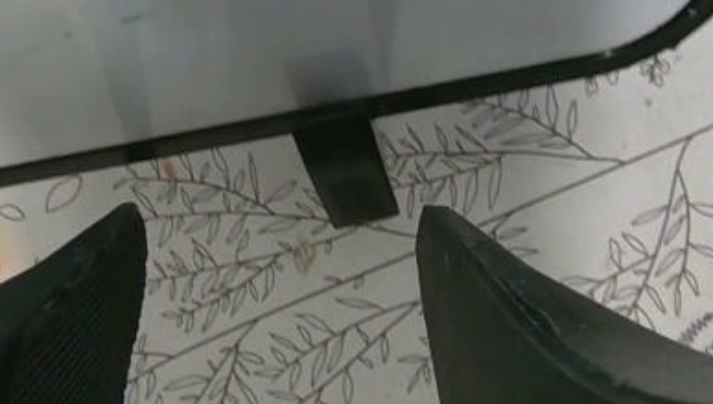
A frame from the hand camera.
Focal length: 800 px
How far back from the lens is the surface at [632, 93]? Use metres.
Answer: 0.165 metres
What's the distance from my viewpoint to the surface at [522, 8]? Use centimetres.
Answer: 12.0 centimetres
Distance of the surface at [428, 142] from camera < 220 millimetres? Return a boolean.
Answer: true
